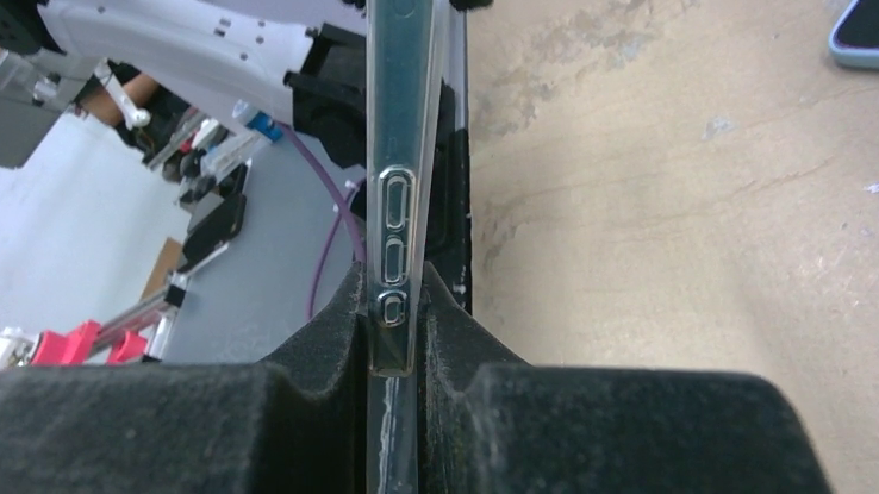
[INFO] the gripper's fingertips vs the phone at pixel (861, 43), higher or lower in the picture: lower
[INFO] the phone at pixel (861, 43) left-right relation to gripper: right
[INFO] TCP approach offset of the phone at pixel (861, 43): 144 mm
